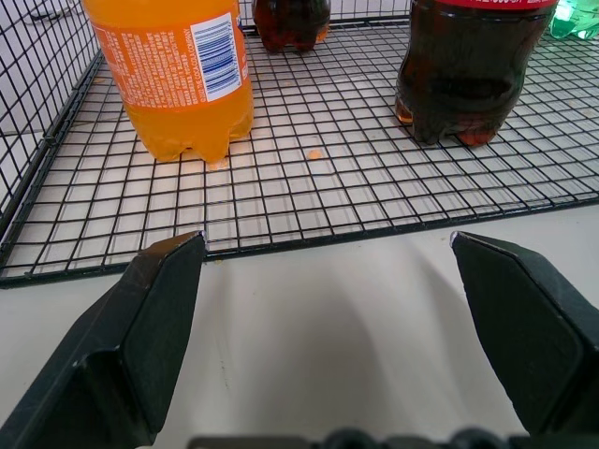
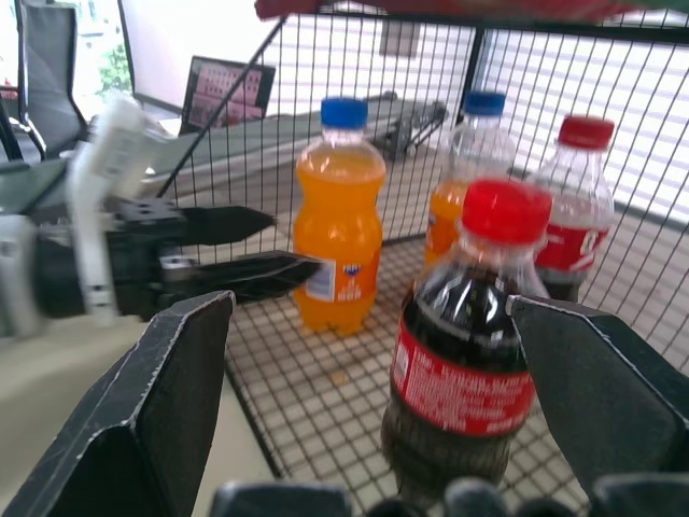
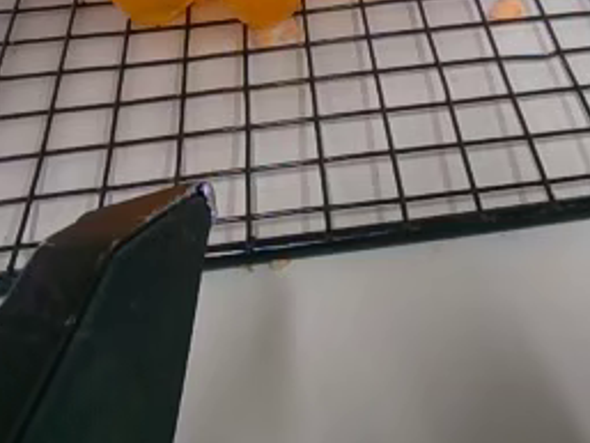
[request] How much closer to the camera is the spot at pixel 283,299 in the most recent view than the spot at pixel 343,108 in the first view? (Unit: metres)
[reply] 0.092
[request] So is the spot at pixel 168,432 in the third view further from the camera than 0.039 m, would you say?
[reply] yep
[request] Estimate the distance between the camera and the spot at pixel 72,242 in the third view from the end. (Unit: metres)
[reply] 0.154
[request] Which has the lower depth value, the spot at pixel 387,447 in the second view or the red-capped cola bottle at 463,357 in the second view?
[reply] red-capped cola bottle at 463,357 in the second view
